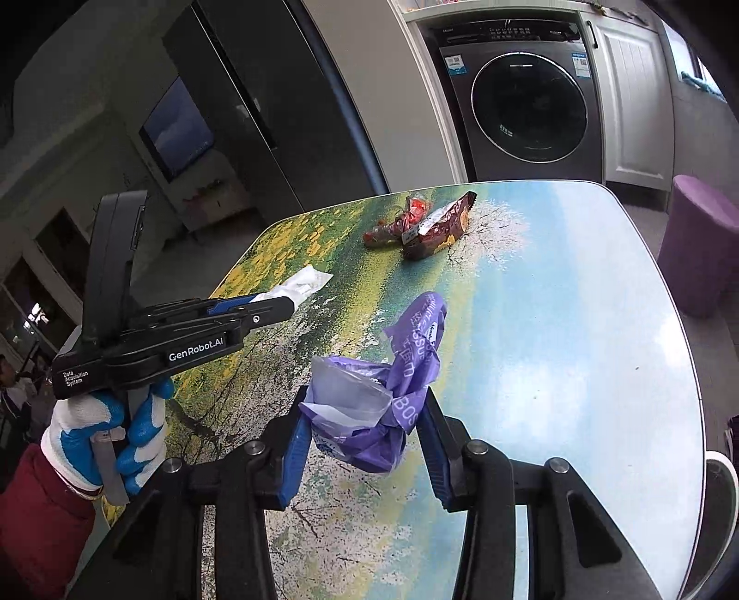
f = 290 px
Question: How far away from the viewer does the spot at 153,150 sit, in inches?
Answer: The spot at 153,150 appears at a camera distance of 84.8 inches.

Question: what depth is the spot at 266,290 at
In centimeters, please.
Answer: The z-distance from the camera to the spot at 266,290 is 35.0 centimeters.

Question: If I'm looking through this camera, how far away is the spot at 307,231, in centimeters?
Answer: The estimated depth of the spot at 307,231 from the camera is 42.3 centimeters.

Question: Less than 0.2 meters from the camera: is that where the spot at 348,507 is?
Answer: Yes

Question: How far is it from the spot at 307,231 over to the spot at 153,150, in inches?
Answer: The distance from the spot at 307,231 to the spot at 153,150 is 137.1 inches.

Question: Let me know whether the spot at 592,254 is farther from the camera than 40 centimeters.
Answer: No

